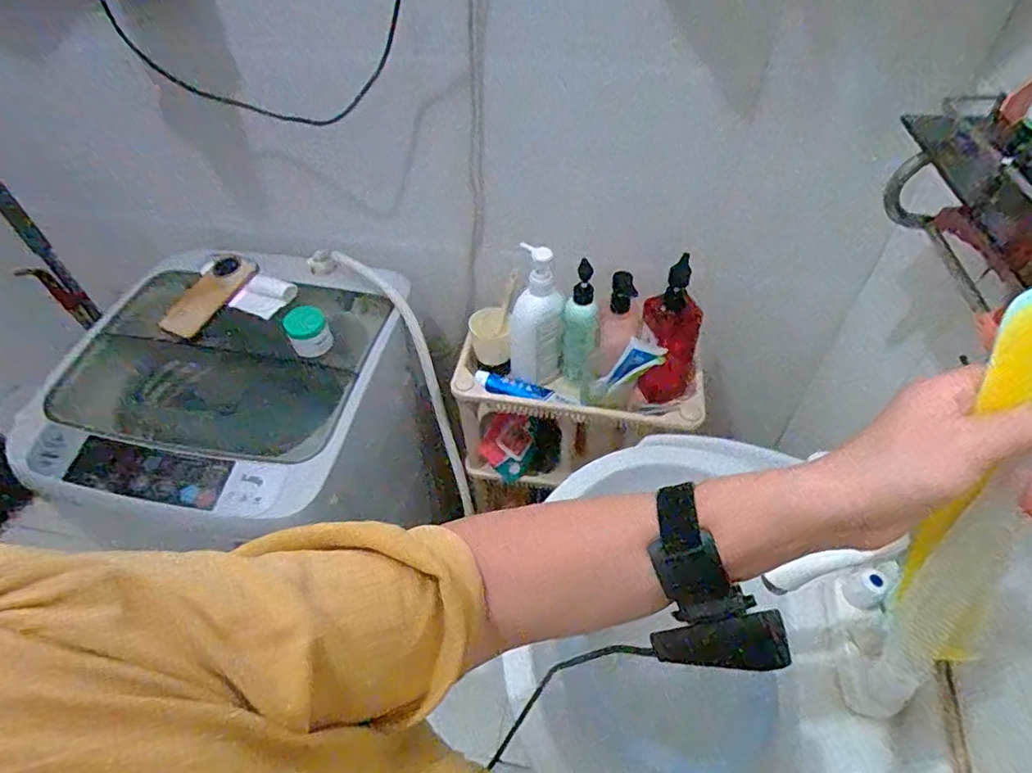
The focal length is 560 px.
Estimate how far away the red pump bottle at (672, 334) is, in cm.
83.9
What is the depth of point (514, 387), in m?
0.922
